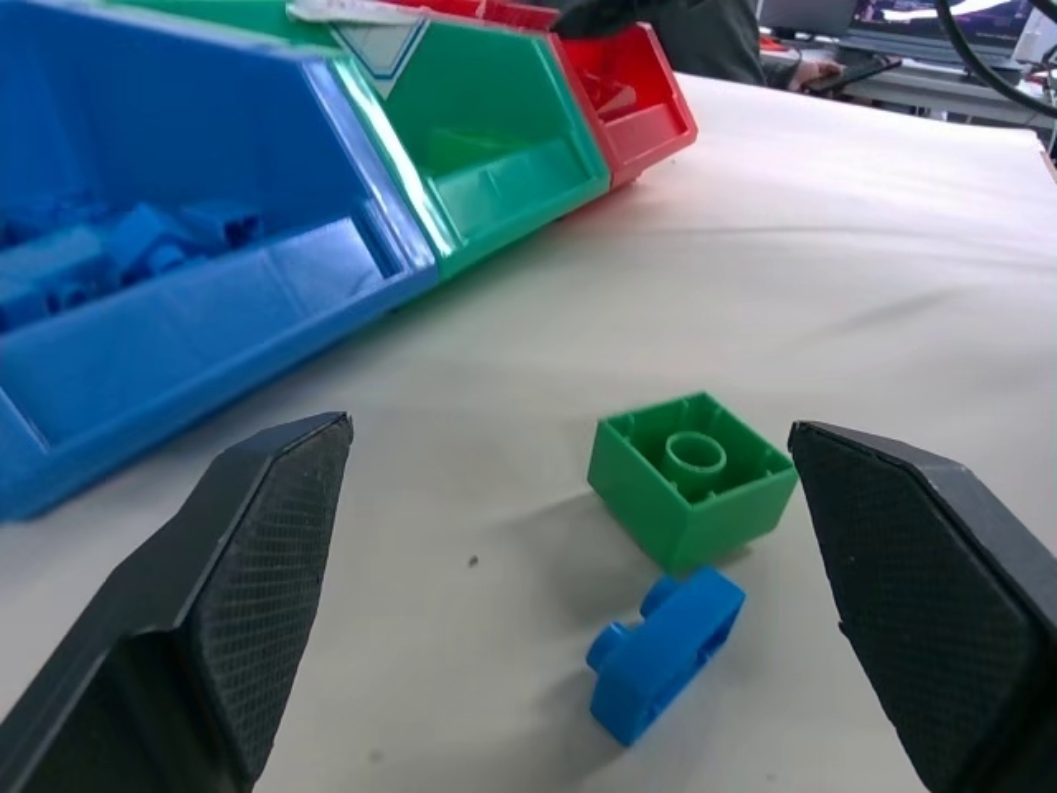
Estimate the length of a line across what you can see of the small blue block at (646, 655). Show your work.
True size ≈ 3.6 cm
Edge pixels: (593, 715), (720, 574)
Apparent size = √((720 - 593)² + (715 - 574)²) = 190 px
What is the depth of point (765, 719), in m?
0.120
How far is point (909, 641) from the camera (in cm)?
7.3
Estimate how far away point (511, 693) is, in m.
0.121
